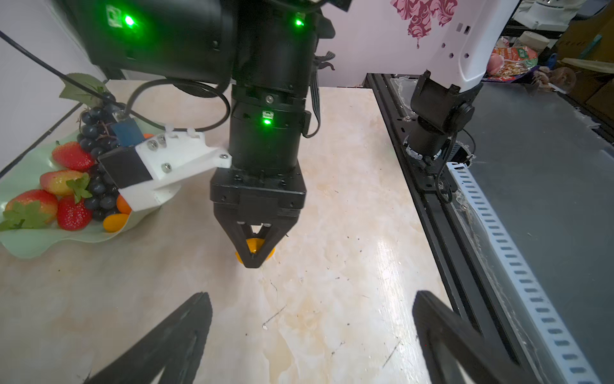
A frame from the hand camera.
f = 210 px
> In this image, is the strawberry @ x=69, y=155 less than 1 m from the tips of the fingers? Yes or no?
Yes
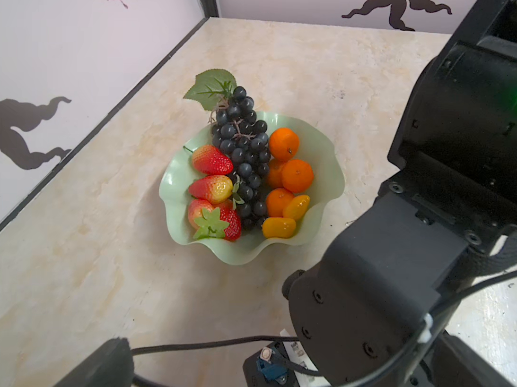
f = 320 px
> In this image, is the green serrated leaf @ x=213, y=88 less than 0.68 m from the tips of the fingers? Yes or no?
Yes
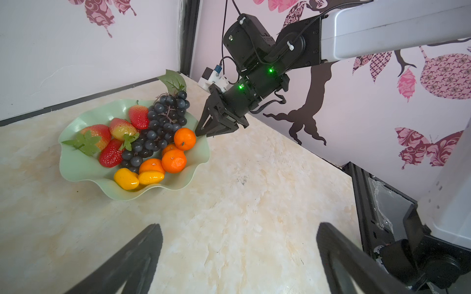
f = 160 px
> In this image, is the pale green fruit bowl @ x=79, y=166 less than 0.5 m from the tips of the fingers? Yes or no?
Yes
